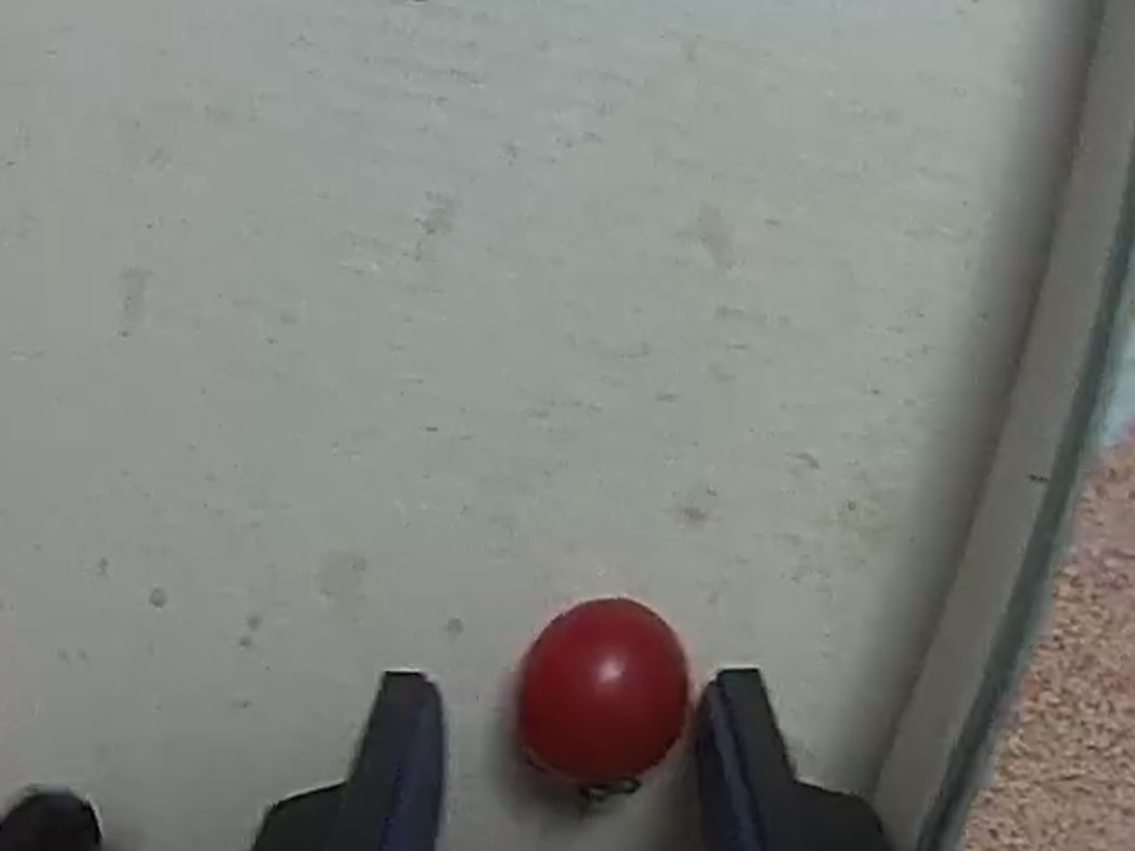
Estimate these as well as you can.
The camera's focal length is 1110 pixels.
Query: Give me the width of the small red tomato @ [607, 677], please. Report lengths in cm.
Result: 1.9 cm
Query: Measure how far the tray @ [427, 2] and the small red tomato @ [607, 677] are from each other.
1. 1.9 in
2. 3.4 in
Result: 2. 3.4 in
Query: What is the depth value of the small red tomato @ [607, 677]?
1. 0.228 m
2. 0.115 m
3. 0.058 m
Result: 2. 0.115 m
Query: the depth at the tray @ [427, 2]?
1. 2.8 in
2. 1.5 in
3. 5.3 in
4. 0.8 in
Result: 3. 5.3 in
